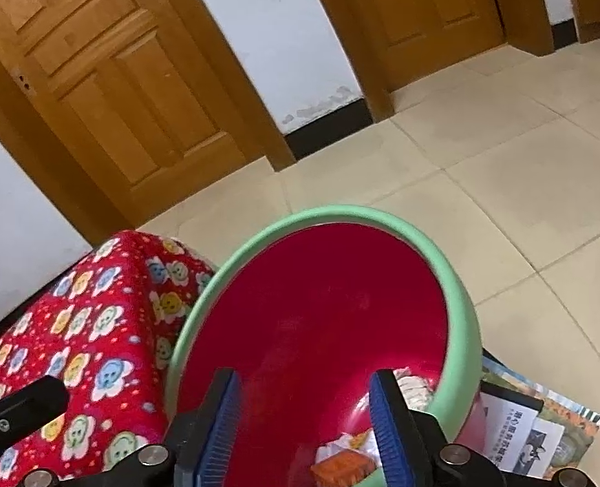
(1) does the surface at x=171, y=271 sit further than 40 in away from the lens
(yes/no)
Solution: No.
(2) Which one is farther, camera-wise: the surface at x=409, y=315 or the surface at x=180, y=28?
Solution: surface at x=180, y=28
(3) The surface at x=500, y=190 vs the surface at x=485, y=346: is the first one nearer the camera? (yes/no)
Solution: No.
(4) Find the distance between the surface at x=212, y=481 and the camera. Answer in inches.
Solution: 2.9
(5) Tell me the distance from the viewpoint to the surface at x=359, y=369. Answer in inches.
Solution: 16.9
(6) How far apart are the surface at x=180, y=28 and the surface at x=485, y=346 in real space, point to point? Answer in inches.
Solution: 59.3
